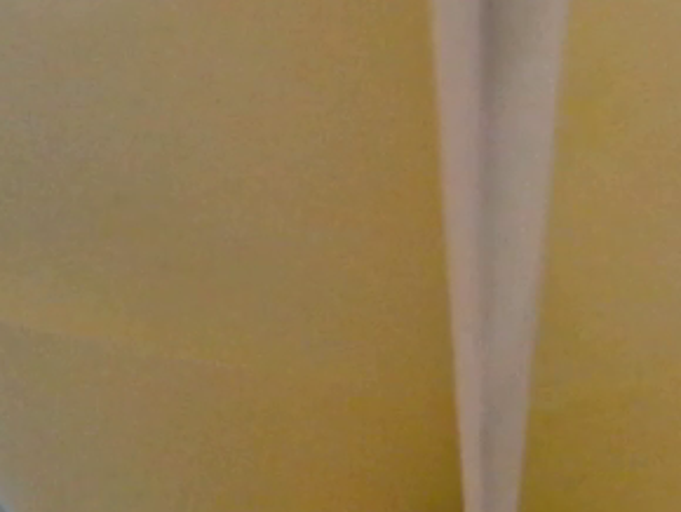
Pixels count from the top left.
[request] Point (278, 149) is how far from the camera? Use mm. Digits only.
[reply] 88
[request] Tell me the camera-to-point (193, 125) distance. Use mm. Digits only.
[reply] 88
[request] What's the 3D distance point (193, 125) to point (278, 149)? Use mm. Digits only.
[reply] 8
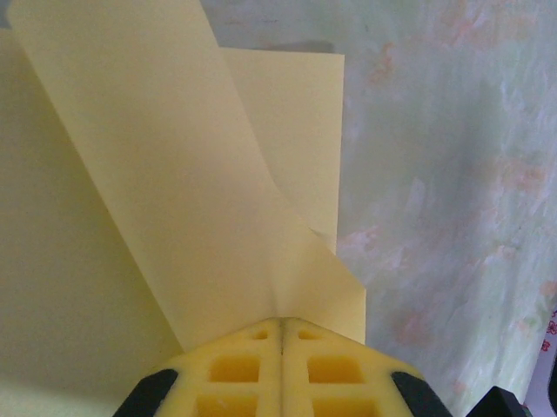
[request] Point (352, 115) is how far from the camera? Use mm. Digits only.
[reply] 100
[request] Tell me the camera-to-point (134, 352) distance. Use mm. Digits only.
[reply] 71
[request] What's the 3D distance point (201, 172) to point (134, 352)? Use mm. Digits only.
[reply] 41
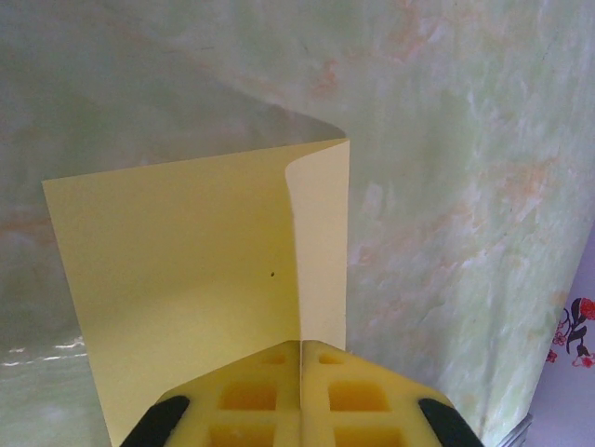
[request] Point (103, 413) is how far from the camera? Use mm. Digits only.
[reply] 103
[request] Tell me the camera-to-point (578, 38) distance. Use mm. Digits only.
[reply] 279
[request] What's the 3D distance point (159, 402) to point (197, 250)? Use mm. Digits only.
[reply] 50
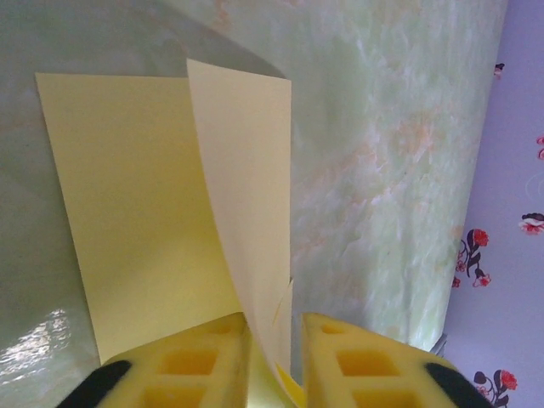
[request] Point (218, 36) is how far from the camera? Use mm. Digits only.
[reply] 119
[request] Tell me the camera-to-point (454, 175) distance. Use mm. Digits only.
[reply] 445
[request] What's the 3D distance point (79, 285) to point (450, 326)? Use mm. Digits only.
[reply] 690
